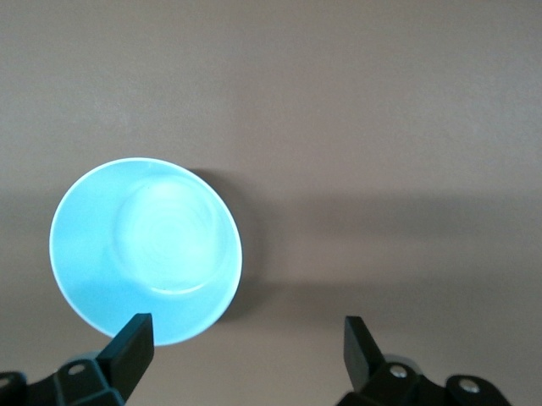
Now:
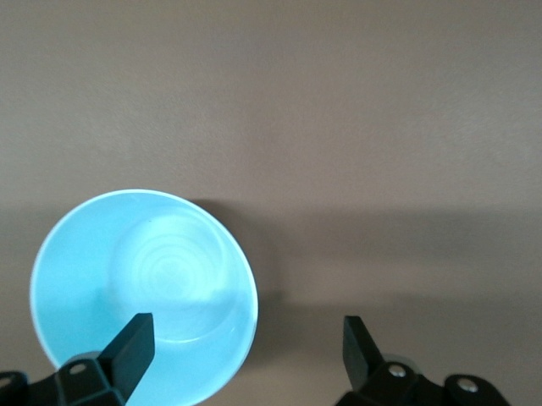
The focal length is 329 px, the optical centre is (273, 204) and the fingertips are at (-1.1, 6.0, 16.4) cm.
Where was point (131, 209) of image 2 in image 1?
[131, 176]
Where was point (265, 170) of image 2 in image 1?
[250, 143]
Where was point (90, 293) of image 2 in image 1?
[97, 252]
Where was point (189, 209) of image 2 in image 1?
[183, 177]
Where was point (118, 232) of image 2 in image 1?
[120, 197]
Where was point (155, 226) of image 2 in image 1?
[153, 191]
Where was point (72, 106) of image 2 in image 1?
[76, 84]
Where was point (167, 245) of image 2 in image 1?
[164, 209]
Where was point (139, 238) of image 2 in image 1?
[139, 202]
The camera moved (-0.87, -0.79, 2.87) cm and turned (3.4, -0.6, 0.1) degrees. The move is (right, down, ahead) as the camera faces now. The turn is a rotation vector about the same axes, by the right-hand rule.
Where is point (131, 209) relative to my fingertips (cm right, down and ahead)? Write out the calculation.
In image 1: (131, 176)
Lens distortion: small
Corrected for the turn = (131, 176) rotated by (-3.4, 0.6, -0.1) degrees = (135, 196)
Disparity in y = 196 − 209 = -13 px
Pixels from centre = 196 − 204 = -8 px
Depth = (focal length × move down − pixels from centre × move ahead) ÷ disparity = (329 × (-0.79) − (-8) × 2.87) ÷ (-13) = (-259.91 − (-22.96)) ÷ (-13) = -236.95 ÷ (-13) = 18.2 cm
Right of the camera = (x − centre x) × depth ÷ focal length = (131 − 273) × 18.2 ÷ 329 = -7.9 cm
Down from the camera = (y − centre y) × depth ÷ focal length = (209 − 204) × 18.2 ÷ 329 = 0.3 cm
From the fingertips = (right, down, depth) − fingertips = (-7.9, 0.3, 18.2) − (-1.1, 6.0, 16.4) = (-6.8, -5.7, 1.8) cm
Between the fingers? no
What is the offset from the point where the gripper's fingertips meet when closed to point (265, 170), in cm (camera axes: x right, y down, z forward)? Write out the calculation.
In image 1: (250, 143)
Lens distortion: small
Corrected for the turn = (250, 143) rotated by (-3.4, 0.6, -0.1) degrees = (254, 163)
Disparity in x = 254 − 265 = -11 px
Pixels from centre = 254 − 273 = -19 px
Depth = (focal length × move right − pixels from centre × move ahead) ÷ disparity = (329 × (-0.87) − (-19) × 2.87) ÷ (-11) = (-286.23 − (-54.53)) ÷ (-11) = -231.7 ÷ (-11) = 21.1 cm
Right of the camera = (x − centre x) × depth ÷ focal length = (265 − 273) × 21.1 ÷ 329 = -0.5 cm
Down from the camera = (y − centre y) × depth ÷ focal length = (170 − 204) × 21.1 ÷ 329 = -2.2 cm
From the fingertips = (right, down, depth) − fingertips = (-0.5, -2.2, 21.1) − (-1.1, 6.0, 16.4) = (0.6, -8.2, 4.7) cm
Between the fingers? no
